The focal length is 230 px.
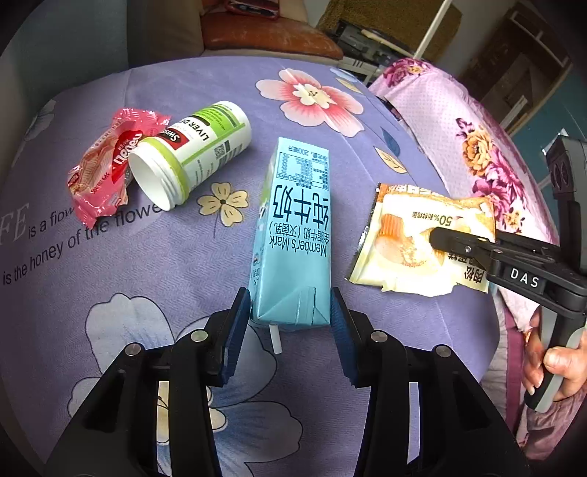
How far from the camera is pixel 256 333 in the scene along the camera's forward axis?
0.446ft

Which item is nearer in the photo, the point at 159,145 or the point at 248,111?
the point at 159,145

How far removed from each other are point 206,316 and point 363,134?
0.894ft

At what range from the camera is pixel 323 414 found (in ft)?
0.40

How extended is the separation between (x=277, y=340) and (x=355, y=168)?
0.621 feet

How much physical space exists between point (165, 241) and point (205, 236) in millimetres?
30

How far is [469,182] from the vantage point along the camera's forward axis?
0.44 meters

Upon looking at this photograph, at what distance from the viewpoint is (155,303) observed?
12.5cm

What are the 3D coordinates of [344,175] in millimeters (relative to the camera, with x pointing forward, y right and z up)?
(218, 58, 64)

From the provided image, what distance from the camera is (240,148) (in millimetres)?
168

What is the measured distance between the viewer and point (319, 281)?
0.367 feet

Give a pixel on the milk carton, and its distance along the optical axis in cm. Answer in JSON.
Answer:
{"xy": [294, 235], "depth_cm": 11.7}

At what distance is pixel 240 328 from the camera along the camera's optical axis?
9.1 cm

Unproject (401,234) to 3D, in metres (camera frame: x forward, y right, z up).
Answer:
(0.171, 0.095, 0.003)

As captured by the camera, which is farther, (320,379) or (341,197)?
(341,197)

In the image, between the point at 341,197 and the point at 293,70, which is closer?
the point at 341,197

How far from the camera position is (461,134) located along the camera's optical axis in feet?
1.39

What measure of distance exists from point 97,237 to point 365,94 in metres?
0.44
